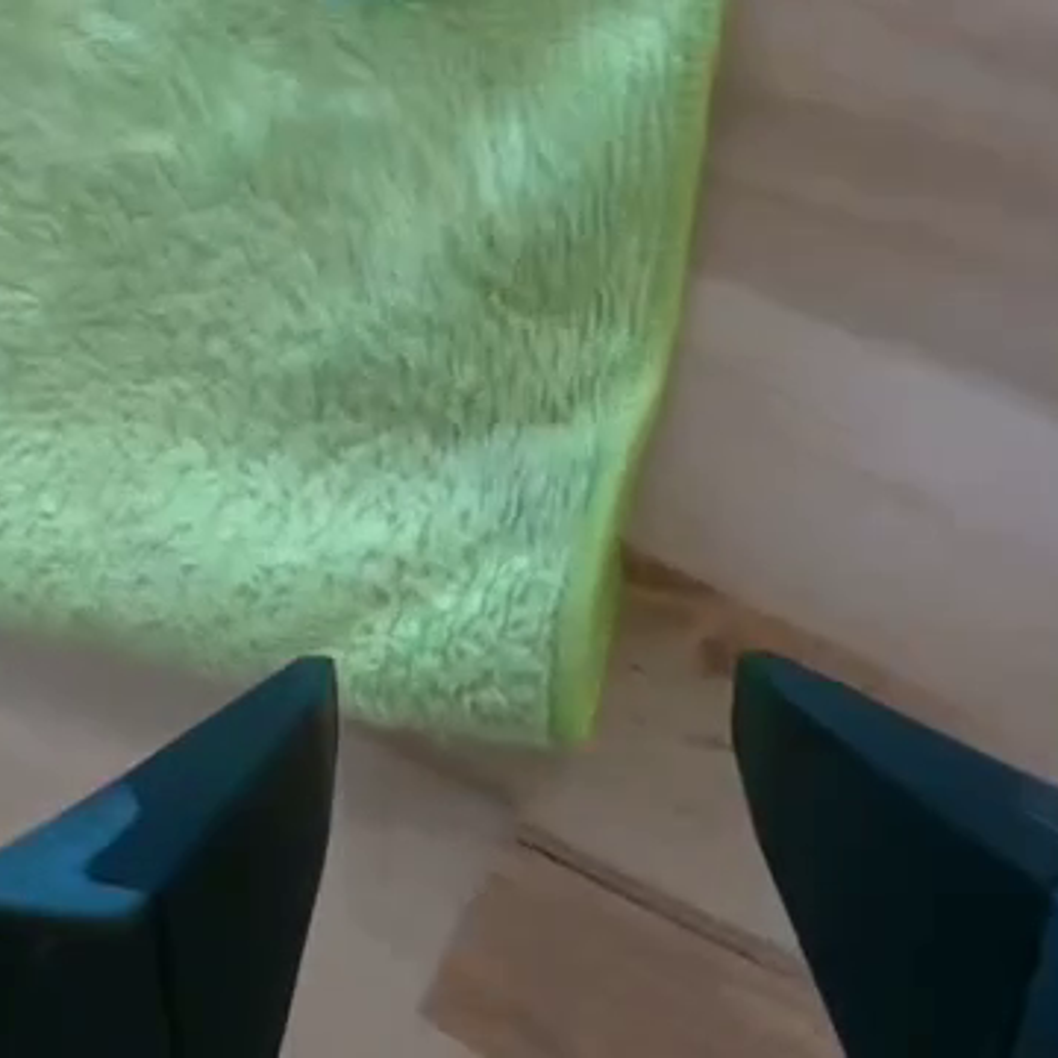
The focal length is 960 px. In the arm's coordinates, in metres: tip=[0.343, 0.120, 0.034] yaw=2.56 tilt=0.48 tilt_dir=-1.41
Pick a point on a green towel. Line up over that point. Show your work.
Green towel: pixel (74, 318)
Where the gripper would land: (606, 649)
Error right in the image ~ -0.101 m
Error up in the image ~ 0.058 m
Image right, in the arm's axes = (cos(yaw), sin(yaw)) = (cos(2.56), sin(2.56)) = (-0.836, 0.549)
Image up, in the arm's axes = (-sin(yaw), cos(yaw)) = (-0.549, -0.836)
Move = error right * image right + error up * image up = -0.101 * (-0.836, 0.549) + 0.058 * (-0.549, -0.836) = (0.053, -0.104) m
Target = tip + move = (0.343, 0.120) + (0.053, -0.104) = (0.396, 0.016) m
Distance to move = sqrt(0.053**2 + (-0.104)**2) = 0.117 m
Lined up to begin with (within 0.02 m)? 0.117 >= 0.02, so no
